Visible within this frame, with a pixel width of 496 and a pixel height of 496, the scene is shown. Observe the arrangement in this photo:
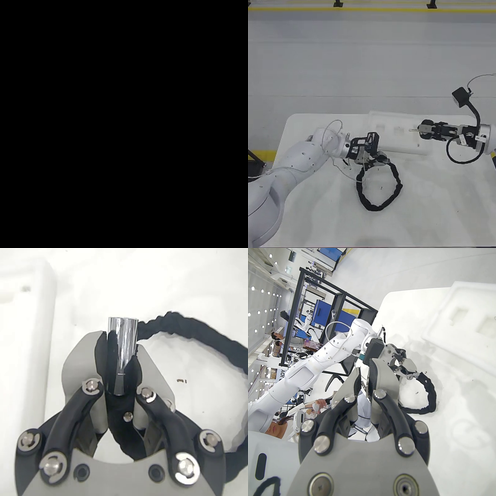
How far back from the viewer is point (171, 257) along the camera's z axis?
0.29 metres

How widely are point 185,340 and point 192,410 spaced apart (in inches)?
3.61

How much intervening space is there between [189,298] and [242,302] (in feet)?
0.26

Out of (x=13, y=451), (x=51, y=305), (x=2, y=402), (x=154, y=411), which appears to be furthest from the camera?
(x=51, y=305)

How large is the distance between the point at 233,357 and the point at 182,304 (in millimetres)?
105

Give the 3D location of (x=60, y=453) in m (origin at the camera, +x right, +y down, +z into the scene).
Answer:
(-0.023, 0.030, 0.066)

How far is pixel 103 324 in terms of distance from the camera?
25.6cm

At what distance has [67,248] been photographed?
0.31 metres

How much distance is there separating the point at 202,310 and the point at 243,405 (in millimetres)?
140

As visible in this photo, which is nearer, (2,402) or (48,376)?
(2,402)

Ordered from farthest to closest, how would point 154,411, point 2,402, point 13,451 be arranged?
1. point 2,402
2. point 13,451
3. point 154,411

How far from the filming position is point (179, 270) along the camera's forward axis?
27.6cm

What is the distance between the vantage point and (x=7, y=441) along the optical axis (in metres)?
0.18

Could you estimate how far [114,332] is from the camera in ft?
0.35

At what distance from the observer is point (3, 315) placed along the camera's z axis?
236 millimetres

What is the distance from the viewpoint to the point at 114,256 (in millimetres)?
295

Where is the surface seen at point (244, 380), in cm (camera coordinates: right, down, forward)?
(15.1, 1.1, 21.9)

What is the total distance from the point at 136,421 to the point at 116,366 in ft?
0.11

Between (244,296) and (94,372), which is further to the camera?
(244,296)

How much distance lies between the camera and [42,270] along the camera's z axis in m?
0.25

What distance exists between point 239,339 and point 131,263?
0.21 metres

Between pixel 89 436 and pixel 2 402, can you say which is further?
pixel 2 402

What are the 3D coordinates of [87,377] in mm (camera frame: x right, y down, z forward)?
(-18, 3, 88)
